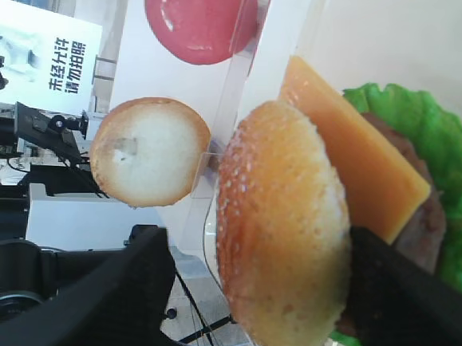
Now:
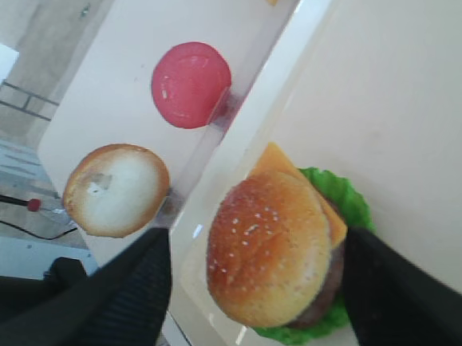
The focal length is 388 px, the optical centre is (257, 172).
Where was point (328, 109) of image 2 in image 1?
out of view
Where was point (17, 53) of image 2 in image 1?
[99, 24]
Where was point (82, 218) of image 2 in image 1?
[118, 192]
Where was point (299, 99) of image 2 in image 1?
out of view
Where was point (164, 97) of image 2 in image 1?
[170, 28]
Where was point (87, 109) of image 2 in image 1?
[134, 65]
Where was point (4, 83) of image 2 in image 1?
[95, 56]
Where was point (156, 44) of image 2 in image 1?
out of view
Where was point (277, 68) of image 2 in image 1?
out of view
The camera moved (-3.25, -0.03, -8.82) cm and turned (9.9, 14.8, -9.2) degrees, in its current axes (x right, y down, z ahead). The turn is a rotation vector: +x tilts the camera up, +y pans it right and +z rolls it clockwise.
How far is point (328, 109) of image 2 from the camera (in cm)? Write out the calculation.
Match in image 1: out of view, so can't triangulate
Estimated depth ~ 31.9 cm
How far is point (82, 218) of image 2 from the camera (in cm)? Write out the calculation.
Match in image 1: (118, 192)
Lens distortion: small
Without the rotation = (118, 192) rotated by (-9.9, -14.8, 9.2) degrees = (-22, 233)
Shift in x = -22 - 82 = -104 px
Pixels from centre = -22 - 257 = -279 px
Depth = (focal length * move right - pixels from centre * move ahead) / shift = (388 * (-3.25) - (-279) * (-8.82)) / (-104) = (-1261 - 2460.78) / (-104) = -3721.78 / (-104) = 35.8 cm
